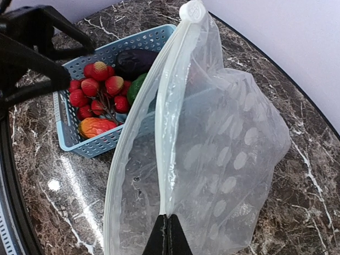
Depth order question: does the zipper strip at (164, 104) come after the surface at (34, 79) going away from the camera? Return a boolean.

false

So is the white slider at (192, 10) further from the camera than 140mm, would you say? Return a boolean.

false

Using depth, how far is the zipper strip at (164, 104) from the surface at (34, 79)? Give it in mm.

~564mm

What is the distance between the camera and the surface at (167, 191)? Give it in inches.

~3.6in

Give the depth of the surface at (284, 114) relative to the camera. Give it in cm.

~37.4cm

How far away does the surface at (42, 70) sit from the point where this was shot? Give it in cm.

~10.7cm

